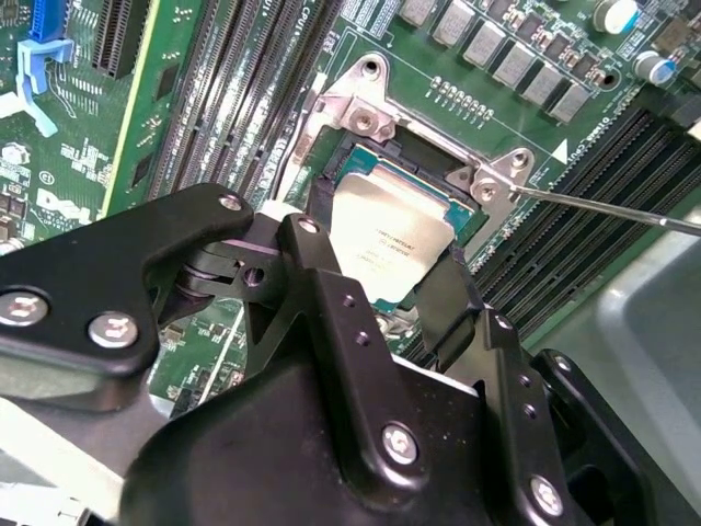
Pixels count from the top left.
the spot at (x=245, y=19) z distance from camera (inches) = 5
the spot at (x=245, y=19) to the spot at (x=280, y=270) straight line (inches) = 3
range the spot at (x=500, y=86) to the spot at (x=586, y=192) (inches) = 2
